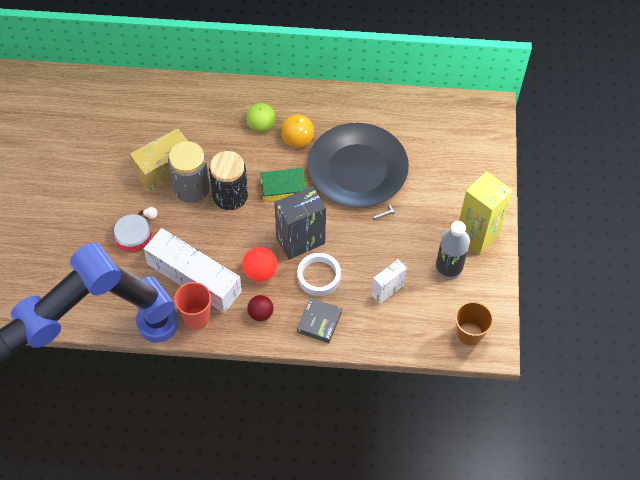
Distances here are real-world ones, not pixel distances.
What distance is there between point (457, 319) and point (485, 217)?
0.741 feet

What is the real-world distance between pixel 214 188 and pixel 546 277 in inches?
49.38

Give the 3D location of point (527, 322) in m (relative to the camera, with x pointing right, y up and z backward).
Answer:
(0.605, -0.241, -3.258)

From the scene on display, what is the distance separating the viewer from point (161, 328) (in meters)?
2.376

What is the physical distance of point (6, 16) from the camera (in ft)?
8.644

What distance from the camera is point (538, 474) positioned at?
9.948 ft

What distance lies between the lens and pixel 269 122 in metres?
2.632

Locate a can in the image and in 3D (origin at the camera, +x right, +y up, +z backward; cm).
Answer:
(132, 233), at (-41.8, 1.4, -249.1)

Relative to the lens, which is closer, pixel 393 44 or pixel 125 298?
pixel 125 298

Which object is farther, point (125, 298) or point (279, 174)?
point (279, 174)

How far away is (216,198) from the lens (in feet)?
8.317

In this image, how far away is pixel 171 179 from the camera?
99.67 inches

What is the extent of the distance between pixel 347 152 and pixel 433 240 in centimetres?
30.4

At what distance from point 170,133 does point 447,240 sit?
695 mm

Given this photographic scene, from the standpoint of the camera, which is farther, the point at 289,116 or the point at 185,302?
the point at 289,116

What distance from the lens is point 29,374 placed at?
3.160m

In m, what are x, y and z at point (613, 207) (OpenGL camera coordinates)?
(0.908, 0.101, -3.457)

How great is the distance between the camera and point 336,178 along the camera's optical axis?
8.549 feet
